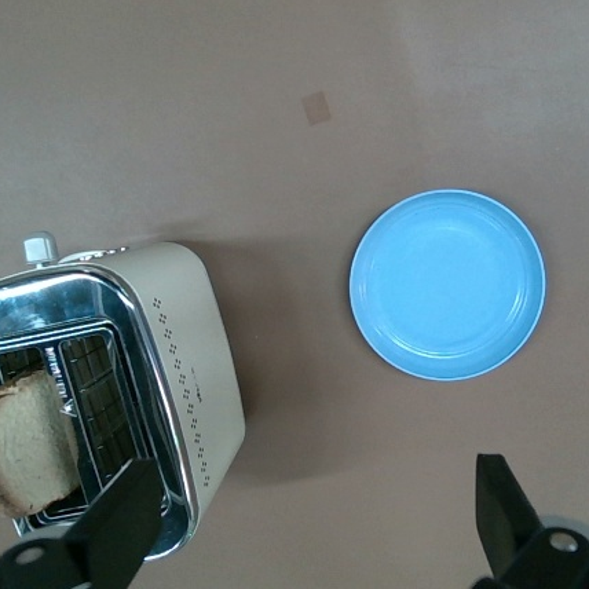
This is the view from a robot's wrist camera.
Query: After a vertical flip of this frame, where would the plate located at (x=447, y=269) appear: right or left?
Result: right
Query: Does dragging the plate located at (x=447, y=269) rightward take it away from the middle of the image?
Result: yes
